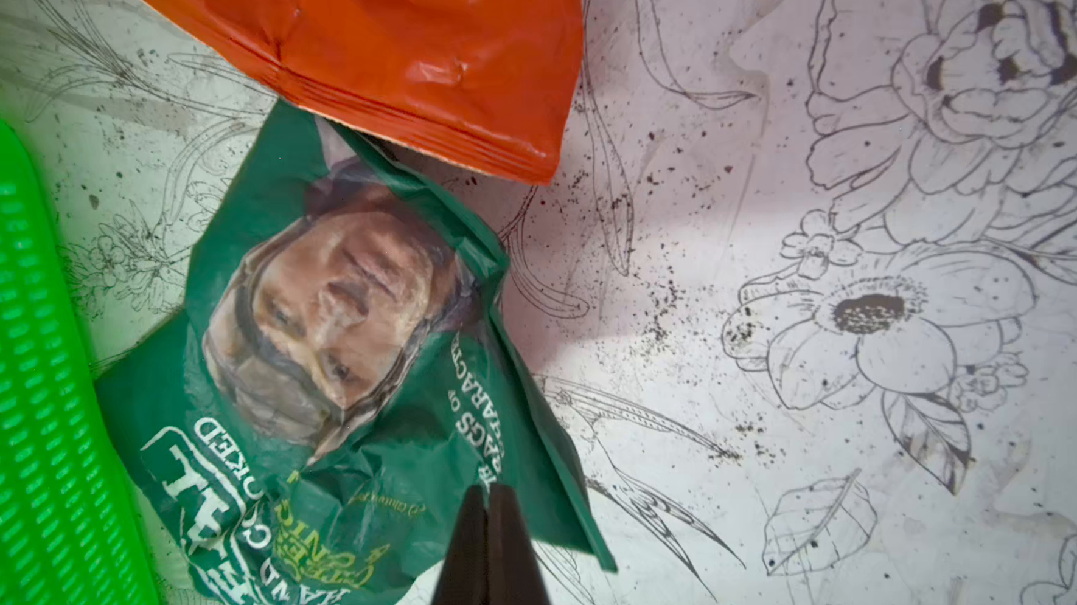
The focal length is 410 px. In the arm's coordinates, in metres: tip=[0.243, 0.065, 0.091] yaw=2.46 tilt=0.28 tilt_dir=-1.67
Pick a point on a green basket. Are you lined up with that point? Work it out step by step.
Green basket: pixel (34, 564)
Going straight down, the gripper lands at: (526, 354)
Offset right in the picture ~ -0.209 m
Offset up in the picture ~ -0.086 m
Picture right, in the arm's axes = (cos(yaw), sin(yaw)) = (cos(2.46), sin(2.46)) = (-0.777, 0.630)
Picture up, in the arm's axes = (-sin(yaw), cos(yaw)) = (-0.630, -0.777)
Move = offset right * picture right + offset up * picture up = -0.209 * (-0.777, 0.630) + (-0.086) * (-0.630, -0.777) = (0.217, -0.065) m
New position = tip + move = (0.243, 0.065) + (0.217, -0.065) = (0.460, 0.000) m
Length of the move = sqrt(0.217**2 + (-0.065)**2) = 0.227 m
Lined up (within 0.02 m)? 0.227 >= 0.02, so no
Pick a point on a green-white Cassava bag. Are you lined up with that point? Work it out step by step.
Green-white Cassava bag: pixel (330, 394)
Going straight down, the gripper lands at: (526, 354)
Offset right in the picture ~ -0.068 m
Offset up in the picture ~ -0.002 m
Picture right, in the arm's axes = (cos(yaw), sin(yaw)) = (cos(2.46), sin(2.46)) = (-0.777, 0.630)
Picture up, in the arm's axes = (-sin(yaw), cos(yaw)) = (-0.630, -0.777)
Move = offset right * picture right + offset up * picture up = -0.068 * (-0.777, 0.630) + (-0.002) * (-0.630, -0.777) = (0.054, -0.041) m
New position = tip + move = (0.243, 0.065) + (0.054, -0.041) = (0.297, 0.024) m
Length of the move = sqrt(0.054**2 + (-0.041)**2) = 0.068 m
Lined up (within 0.02 m)? 0.068 >= 0.02, so no
